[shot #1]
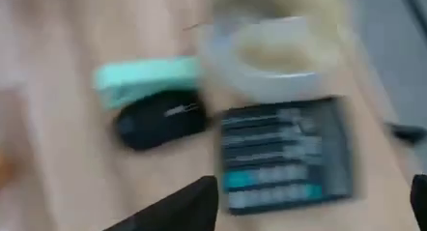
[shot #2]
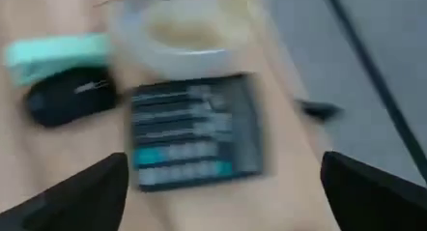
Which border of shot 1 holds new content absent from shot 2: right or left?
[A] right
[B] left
B
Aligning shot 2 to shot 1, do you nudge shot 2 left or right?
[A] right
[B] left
A
